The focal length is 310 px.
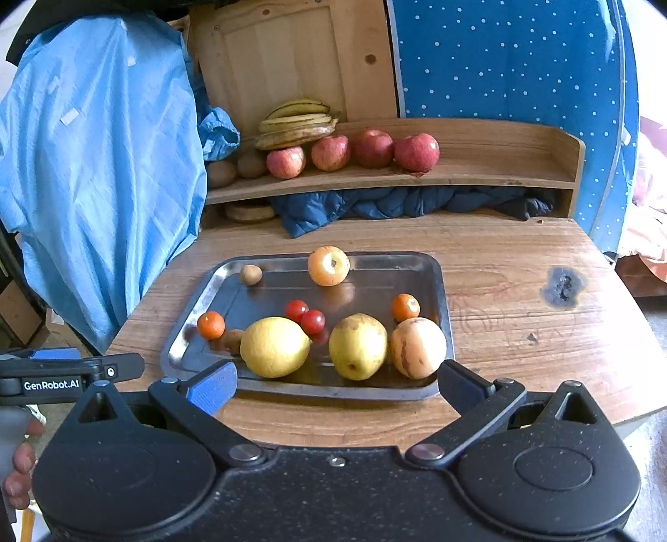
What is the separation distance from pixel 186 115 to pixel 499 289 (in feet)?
1.843

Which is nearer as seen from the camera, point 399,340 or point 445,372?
point 445,372

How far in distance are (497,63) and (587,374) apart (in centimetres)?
47.5

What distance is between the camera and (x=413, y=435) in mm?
219

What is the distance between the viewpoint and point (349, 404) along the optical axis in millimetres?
250

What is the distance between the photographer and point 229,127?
471 mm

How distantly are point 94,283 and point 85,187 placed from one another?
0.151 metres

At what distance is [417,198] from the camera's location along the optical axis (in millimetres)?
456

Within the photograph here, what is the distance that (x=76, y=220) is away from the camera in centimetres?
31.3

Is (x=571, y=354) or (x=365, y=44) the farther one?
(x=365, y=44)

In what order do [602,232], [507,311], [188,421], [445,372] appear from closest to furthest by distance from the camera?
1. [188,421]
2. [445,372]
3. [507,311]
4. [602,232]

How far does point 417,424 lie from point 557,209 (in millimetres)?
439

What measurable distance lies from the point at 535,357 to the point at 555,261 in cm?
17.3

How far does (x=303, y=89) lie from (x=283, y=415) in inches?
19.95

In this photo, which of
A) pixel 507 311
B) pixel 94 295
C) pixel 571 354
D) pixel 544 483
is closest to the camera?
pixel 544 483

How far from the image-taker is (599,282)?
0.296m

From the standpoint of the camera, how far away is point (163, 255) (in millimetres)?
438

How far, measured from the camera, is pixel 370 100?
0.461m

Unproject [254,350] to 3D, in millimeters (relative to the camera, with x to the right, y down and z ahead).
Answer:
(-71, 55, 256)

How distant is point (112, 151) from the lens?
336 millimetres

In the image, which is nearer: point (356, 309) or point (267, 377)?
point (267, 377)

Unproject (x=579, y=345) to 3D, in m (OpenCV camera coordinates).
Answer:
(0.248, 0.062, 0.242)

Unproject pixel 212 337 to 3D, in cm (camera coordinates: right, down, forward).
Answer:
(-13.7, 5.7, 31.8)
